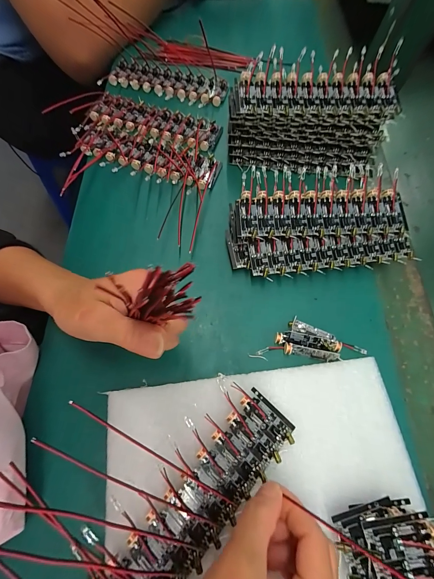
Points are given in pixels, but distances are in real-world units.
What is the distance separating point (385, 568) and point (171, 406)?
0.162 meters

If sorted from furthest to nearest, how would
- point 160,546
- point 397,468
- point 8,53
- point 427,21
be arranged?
point 8,53, point 427,21, point 397,468, point 160,546

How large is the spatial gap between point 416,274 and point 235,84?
261 millimetres

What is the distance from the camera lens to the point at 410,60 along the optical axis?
0.273 metres

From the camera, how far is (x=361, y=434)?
7.83 inches

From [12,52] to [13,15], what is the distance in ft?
0.188

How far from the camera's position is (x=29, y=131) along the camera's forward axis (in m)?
0.608

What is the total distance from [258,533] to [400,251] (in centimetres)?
25.5

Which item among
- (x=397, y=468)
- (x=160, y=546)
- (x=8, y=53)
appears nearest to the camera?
(x=160, y=546)

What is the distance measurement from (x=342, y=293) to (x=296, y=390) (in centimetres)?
10.0

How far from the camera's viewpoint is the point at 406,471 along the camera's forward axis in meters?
0.188

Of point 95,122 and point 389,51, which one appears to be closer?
point 389,51

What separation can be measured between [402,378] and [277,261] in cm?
14.7

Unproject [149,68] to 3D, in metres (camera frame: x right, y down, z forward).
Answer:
(-0.092, -0.303, 0.357)

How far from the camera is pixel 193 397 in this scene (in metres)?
0.201

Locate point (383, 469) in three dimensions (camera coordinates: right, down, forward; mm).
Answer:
(120, 130, 188)

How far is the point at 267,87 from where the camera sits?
0.850ft

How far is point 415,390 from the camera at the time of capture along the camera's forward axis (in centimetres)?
22.1

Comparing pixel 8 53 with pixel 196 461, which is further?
pixel 8 53

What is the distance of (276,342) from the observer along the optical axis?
0.228 metres

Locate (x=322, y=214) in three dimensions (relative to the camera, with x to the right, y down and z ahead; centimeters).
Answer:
(10.1, -7.1, 24.9)

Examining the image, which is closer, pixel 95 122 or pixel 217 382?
pixel 217 382

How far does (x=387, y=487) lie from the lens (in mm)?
183
